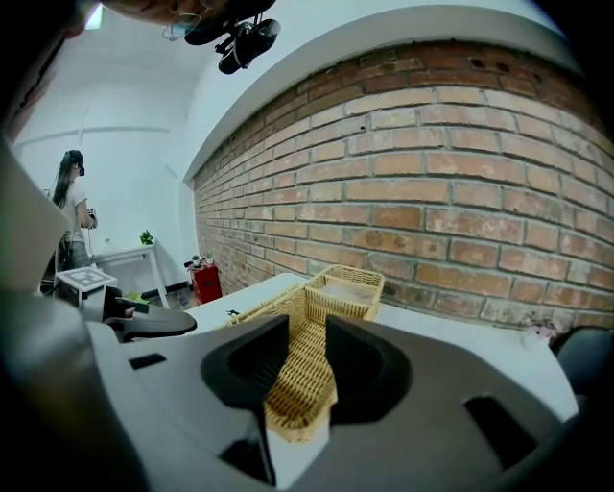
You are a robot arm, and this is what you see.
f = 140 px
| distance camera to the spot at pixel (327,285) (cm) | 27.6 |
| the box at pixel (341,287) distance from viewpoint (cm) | 25.4 |
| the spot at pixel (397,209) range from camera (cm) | 27.7 |
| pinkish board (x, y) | No pinkish board in this image |
